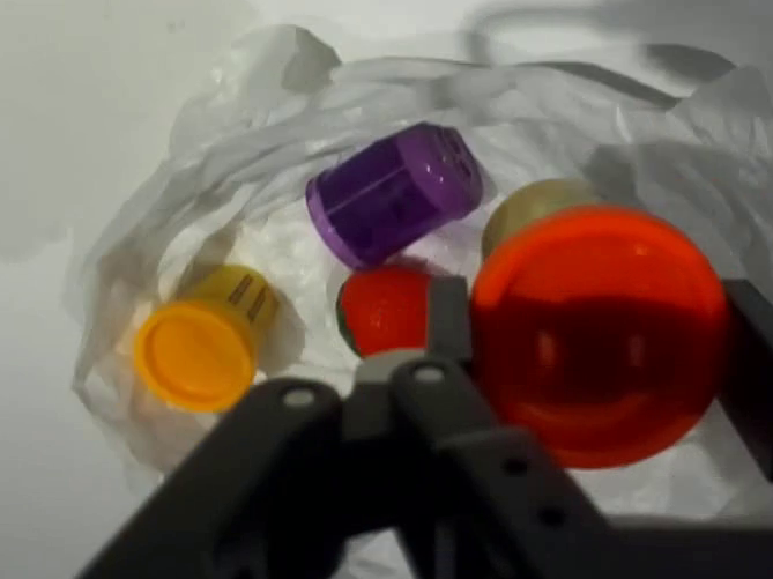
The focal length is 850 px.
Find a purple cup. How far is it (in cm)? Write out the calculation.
Pixel: (401, 187)
Endpoints: (320, 235), (469, 150)
Span in the image = √((469 - 320)² + (235 - 150)²) = 172 px
Real span ≈ 6.7 cm
Depth = focal length × real span / span in the image = 850 × 6.7 / 172 = 33.1 cm
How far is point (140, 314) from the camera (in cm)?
34.8
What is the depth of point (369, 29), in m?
0.342
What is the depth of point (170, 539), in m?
0.090
